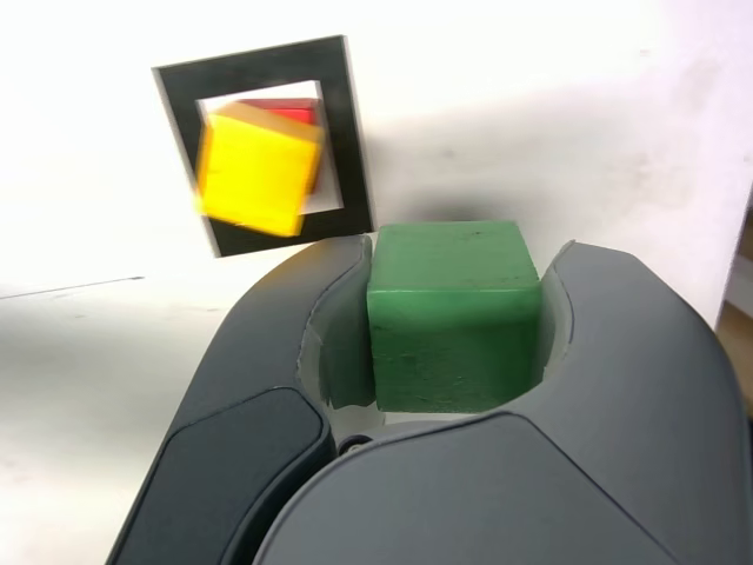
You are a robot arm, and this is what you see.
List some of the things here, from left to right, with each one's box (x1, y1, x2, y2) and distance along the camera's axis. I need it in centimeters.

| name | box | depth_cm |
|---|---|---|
| black square frame | [153, 36, 373, 257] | 23.1 |
| yellow cube | [198, 102, 322, 237] | 17.4 |

